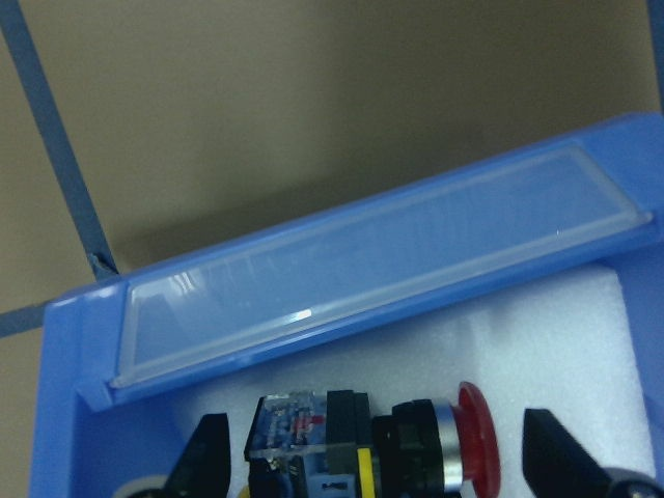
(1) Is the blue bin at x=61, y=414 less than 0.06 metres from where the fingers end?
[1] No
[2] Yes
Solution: 1
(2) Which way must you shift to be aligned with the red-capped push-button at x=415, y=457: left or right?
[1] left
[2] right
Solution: 2
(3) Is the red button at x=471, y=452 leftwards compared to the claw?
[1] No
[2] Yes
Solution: 1
